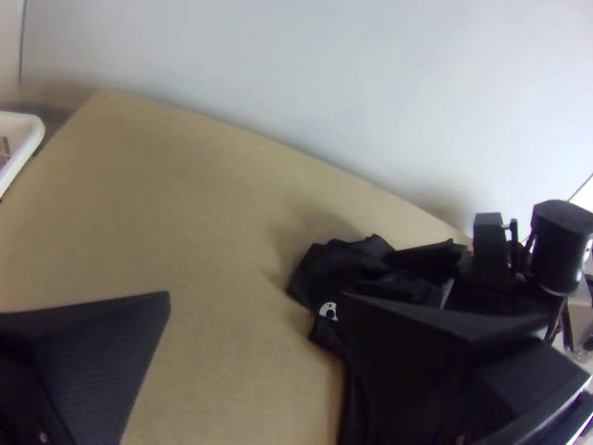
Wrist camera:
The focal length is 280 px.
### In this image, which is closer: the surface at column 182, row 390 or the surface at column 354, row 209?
surface at column 182, row 390

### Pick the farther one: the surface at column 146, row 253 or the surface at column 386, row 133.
surface at column 386, row 133

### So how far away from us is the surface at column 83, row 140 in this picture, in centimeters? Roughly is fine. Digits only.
32

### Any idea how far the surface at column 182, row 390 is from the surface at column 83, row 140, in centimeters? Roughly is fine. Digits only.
37

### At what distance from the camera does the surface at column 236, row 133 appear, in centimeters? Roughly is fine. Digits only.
49

